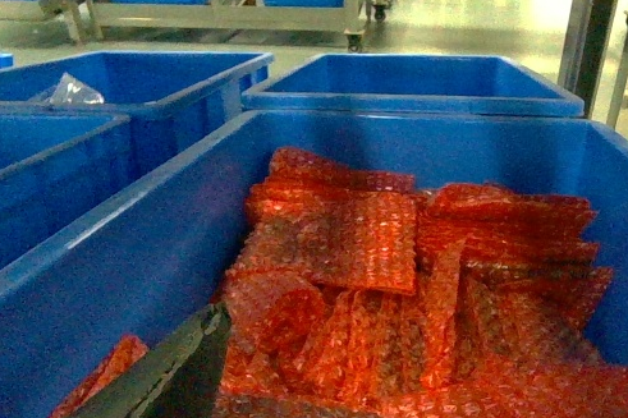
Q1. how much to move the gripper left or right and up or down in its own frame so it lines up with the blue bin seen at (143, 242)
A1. 15.7 centimeters left, then 10.5 centimeters down

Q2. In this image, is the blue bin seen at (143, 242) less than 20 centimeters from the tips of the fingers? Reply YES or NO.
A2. NO

